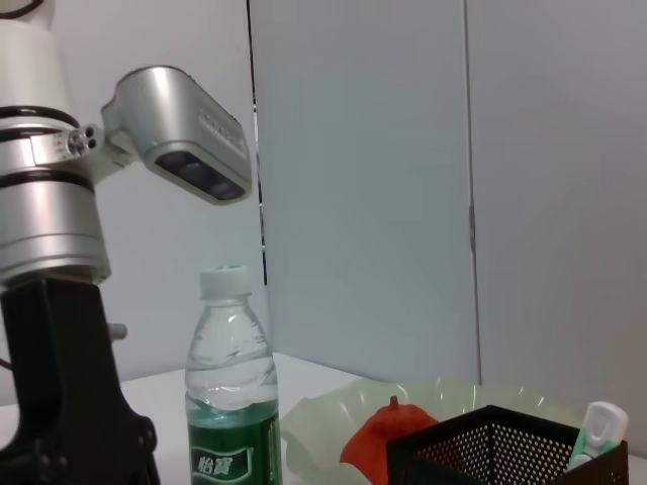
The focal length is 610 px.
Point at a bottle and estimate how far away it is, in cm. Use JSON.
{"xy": [229, 376], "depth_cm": 38.0}
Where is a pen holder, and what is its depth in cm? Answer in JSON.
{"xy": [492, 445], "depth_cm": 30.4}
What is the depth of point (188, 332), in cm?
88.7
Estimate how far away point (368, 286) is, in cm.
76.0
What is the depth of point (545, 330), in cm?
56.8
